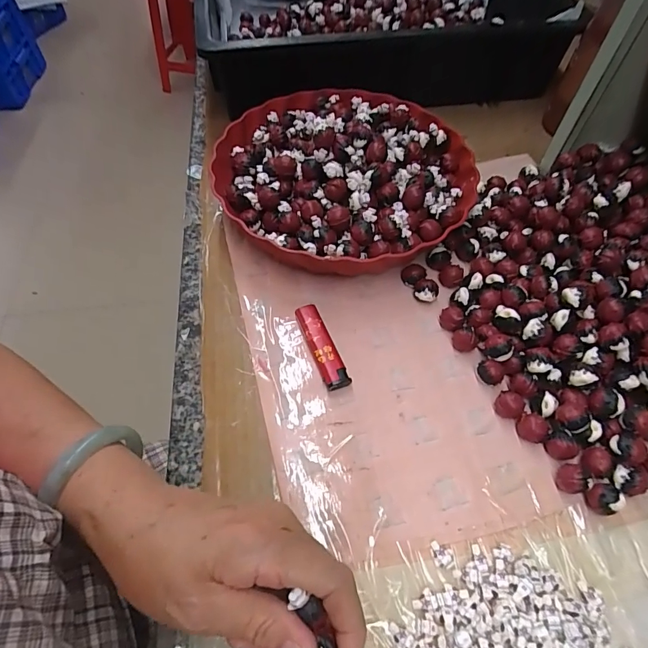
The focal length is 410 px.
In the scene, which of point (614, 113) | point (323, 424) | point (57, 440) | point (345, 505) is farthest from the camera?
point (614, 113)

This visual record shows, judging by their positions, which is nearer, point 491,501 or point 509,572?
point 509,572

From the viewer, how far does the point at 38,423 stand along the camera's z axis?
0.789 feet

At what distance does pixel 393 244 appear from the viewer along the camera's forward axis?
1.114 feet

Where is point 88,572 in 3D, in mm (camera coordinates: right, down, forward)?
(-131, 138, 229)

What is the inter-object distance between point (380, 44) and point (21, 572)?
1.860ft

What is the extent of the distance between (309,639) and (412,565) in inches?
3.62

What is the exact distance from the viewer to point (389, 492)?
27.4 cm

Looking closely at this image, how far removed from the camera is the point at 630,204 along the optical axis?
0.370 metres

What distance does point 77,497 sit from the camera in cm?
21.1

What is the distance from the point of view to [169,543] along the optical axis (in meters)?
0.187

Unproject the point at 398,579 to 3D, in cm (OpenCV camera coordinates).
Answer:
(4.5, 15.2, 24.6)

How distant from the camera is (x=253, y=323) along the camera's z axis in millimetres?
347

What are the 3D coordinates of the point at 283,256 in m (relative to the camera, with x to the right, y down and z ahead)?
(-0.034, -0.056, 0.343)

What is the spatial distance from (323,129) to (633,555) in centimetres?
38.5

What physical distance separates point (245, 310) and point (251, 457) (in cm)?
12.5

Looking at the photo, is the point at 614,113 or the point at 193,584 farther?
the point at 614,113

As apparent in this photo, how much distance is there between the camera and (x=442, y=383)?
32.3 cm

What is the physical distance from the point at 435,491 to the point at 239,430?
5.58 inches

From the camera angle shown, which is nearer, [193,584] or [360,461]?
[193,584]

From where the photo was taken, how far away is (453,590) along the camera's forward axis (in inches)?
9.43

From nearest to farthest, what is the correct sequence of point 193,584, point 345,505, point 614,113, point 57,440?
point 193,584, point 57,440, point 345,505, point 614,113

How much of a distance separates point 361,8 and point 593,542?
2.231 ft
